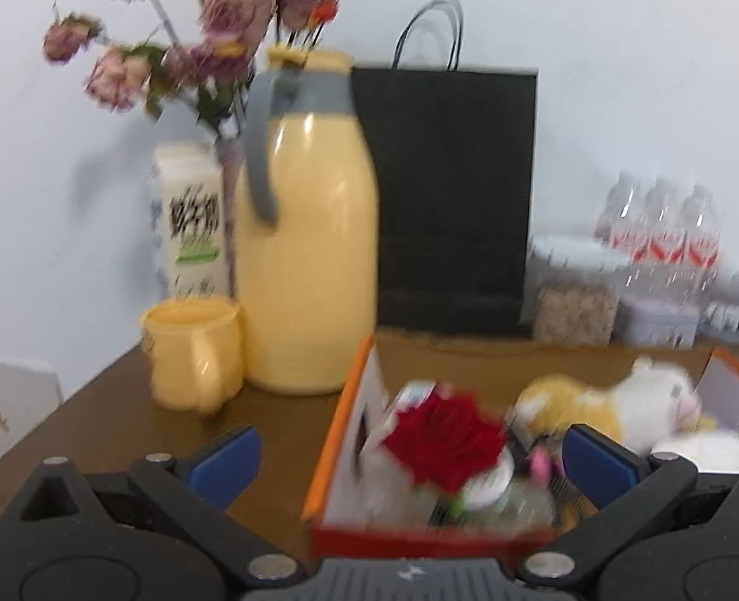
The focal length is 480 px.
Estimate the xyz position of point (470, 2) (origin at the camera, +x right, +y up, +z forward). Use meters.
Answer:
(0.126, 0.403, 0.536)

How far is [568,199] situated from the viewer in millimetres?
599

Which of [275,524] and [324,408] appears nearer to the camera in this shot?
[275,524]

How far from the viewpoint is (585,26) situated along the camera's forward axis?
20.66 inches

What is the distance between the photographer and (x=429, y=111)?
49.3cm

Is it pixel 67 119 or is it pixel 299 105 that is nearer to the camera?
pixel 299 105

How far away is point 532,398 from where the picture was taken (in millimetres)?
319

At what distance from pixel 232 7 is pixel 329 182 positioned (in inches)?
8.11

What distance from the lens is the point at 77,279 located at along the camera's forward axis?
0.708 m

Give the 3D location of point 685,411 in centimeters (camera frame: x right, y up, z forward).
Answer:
(20.6, -7.3, 25.4)

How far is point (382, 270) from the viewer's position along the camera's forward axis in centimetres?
54.6

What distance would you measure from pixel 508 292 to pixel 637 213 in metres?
0.239

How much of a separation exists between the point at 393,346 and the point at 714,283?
520 mm

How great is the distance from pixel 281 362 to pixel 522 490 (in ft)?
0.848

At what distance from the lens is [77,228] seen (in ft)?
2.242

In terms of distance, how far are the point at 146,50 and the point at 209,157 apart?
15.5 cm

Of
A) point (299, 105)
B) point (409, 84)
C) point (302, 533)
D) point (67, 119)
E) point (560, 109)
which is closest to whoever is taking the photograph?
point (302, 533)

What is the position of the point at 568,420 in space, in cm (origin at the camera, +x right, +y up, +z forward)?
(12.6, -7.7, 27.7)

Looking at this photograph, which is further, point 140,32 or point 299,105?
point 140,32

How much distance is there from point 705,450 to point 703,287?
1.493 ft

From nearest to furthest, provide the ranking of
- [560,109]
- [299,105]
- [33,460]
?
1. [33,460]
2. [299,105]
3. [560,109]

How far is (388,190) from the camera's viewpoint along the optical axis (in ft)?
1.717

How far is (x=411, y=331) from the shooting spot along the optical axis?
1.821 feet
